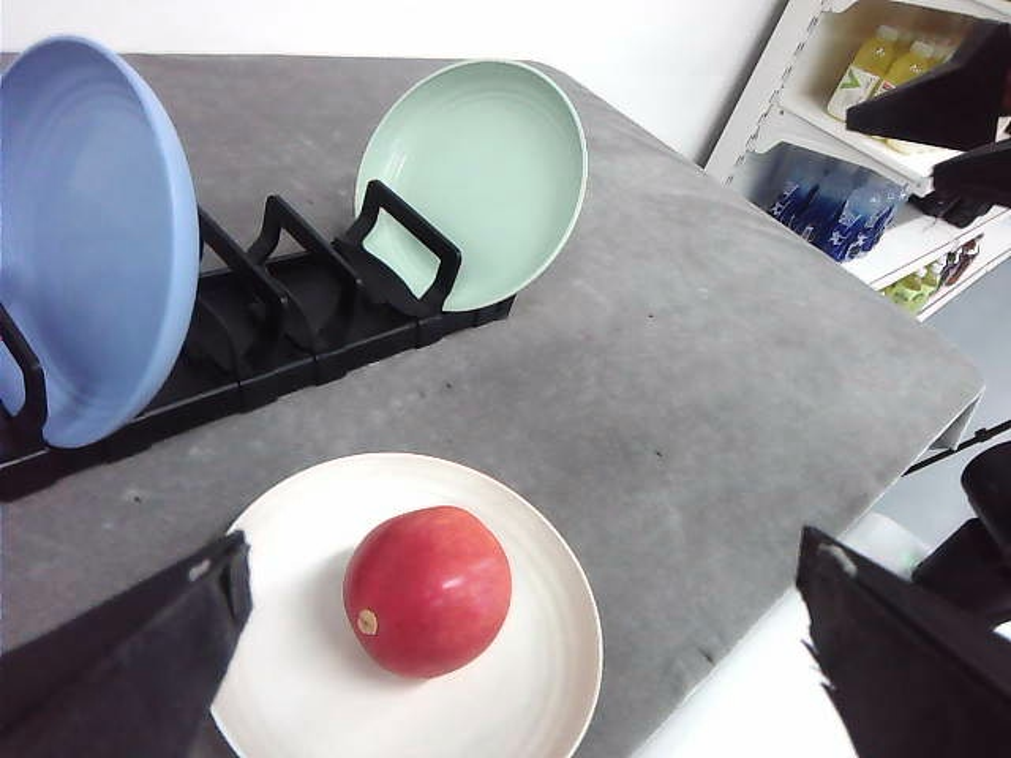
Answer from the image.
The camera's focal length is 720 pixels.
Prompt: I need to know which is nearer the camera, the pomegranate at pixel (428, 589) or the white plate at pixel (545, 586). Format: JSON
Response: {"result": "pomegranate"}

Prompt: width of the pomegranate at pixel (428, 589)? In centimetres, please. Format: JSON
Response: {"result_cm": 7.6}

